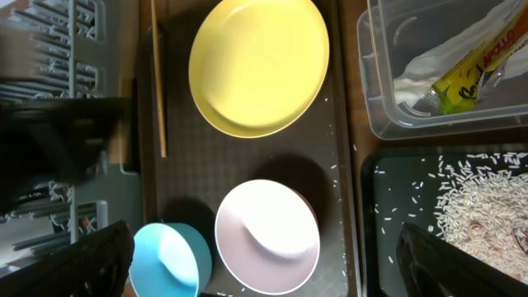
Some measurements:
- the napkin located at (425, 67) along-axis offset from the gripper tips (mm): 181
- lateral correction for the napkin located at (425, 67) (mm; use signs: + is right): 148
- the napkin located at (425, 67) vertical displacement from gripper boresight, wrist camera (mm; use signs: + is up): 37
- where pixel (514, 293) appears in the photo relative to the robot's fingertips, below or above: below
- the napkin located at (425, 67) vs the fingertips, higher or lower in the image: higher
